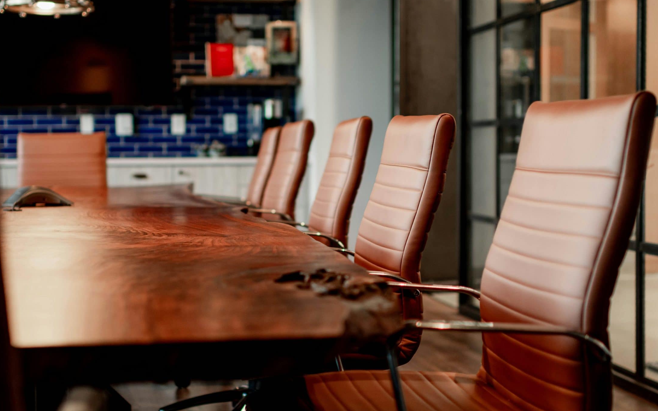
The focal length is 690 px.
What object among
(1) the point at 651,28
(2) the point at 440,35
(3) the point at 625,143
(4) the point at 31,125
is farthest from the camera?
(4) the point at 31,125

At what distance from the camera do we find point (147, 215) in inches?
87.7

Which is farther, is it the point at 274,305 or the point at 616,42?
the point at 616,42

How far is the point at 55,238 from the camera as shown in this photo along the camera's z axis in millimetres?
1561

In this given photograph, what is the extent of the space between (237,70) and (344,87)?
1118 mm

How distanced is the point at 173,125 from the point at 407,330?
5382 mm

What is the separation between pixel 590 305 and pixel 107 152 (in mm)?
5493

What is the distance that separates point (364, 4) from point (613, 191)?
4477 mm

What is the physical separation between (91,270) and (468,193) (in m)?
3.10

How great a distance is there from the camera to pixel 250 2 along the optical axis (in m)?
6.03

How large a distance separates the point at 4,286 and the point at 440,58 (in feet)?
15.2

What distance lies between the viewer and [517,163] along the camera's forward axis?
4.70 ft

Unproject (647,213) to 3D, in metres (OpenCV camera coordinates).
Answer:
(1.15, 0.03, 2.52)

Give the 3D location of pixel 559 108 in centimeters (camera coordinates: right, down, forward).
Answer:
(43, -18, 130)

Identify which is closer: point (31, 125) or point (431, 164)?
point (431, 164)

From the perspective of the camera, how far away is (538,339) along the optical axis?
120cm

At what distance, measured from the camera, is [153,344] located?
2.35ft

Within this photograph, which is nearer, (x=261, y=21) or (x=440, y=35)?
(x=440, y=35)

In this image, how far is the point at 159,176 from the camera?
5.53 metres

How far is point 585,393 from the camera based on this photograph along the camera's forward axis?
3.67 feet

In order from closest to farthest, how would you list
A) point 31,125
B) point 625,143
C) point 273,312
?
point 273,312 < point 625,143 < point 31,125

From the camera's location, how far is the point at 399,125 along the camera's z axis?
6.47 feet

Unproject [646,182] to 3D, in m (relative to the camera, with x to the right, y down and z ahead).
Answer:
(1.15, -0.08, 2.53)
